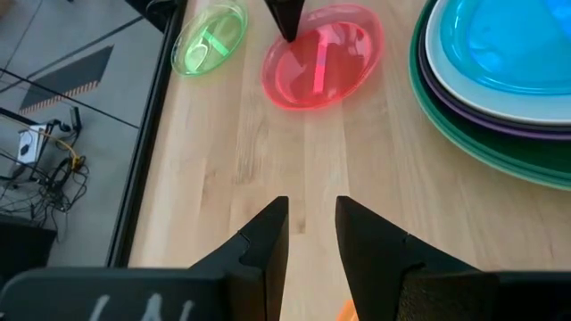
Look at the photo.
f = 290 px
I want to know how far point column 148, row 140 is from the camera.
1.5 ft
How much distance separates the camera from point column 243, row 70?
1.4 ft
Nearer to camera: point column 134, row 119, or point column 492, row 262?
Point column 492, row 262
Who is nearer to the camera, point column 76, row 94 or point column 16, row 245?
Point column 16, row 245
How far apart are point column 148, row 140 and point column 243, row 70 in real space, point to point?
0.6 ft
